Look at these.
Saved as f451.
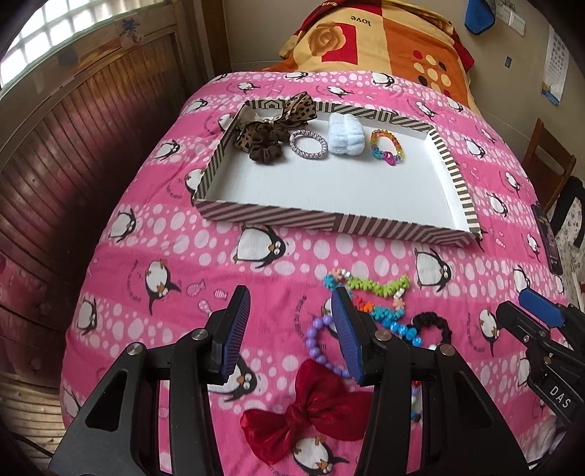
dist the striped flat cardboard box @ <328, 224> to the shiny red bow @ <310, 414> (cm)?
around 17.4 cm

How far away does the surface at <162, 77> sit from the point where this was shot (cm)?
around 39.8 cm

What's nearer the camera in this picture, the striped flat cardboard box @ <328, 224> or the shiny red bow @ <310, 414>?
the shiny red bow

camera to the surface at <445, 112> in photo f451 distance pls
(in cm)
around 35.1 cm

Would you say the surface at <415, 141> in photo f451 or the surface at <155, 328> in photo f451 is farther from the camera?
the surface at <415, 141> in photo f451

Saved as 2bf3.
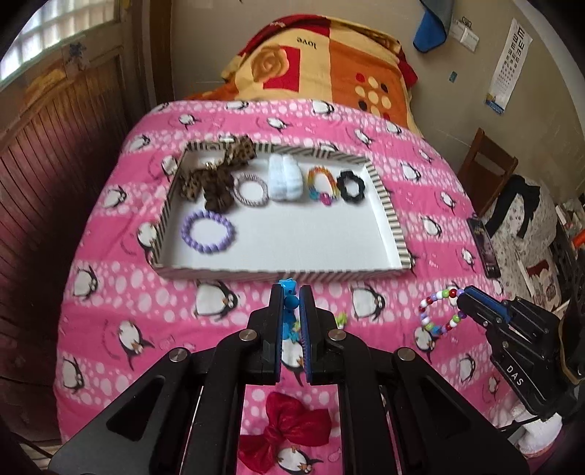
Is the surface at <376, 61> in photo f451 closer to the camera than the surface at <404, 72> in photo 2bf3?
yes

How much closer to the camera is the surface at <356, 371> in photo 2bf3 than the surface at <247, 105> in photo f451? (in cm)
26.5 cm

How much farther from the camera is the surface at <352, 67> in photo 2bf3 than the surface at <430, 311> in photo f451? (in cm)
27.7 cm

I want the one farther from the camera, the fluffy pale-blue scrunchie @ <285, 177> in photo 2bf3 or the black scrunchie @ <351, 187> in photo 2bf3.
the black scrunchie

